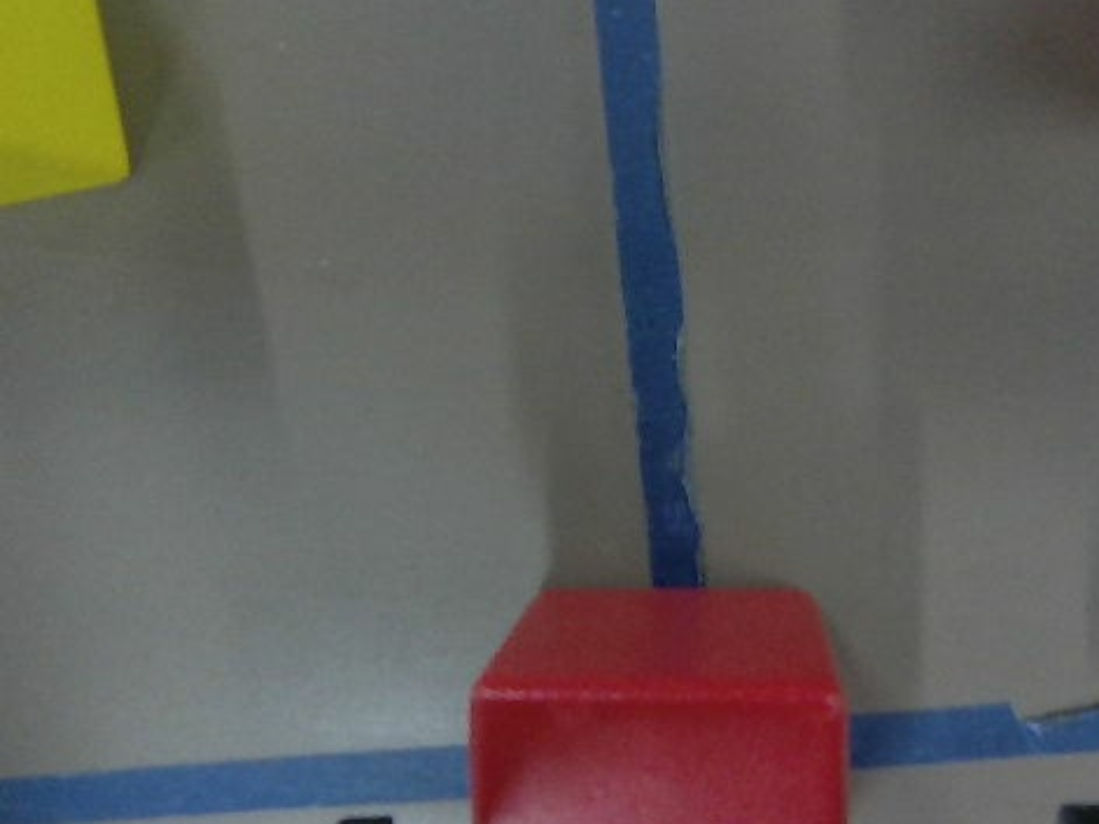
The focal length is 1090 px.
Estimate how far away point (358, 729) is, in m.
0.196
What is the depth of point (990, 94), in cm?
17.2
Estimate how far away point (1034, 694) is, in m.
0.185
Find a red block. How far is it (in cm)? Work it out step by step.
Pixel: (659, 745)
Edges: (474, 797), (843, 797)
Apparent size = 843 − 474 = 369 px
Real size ≈ 4.8 cm
Depth = focal length × real size ÷ apparent size = 1090 × 4.8 ÷ 369 = 14.2 cm
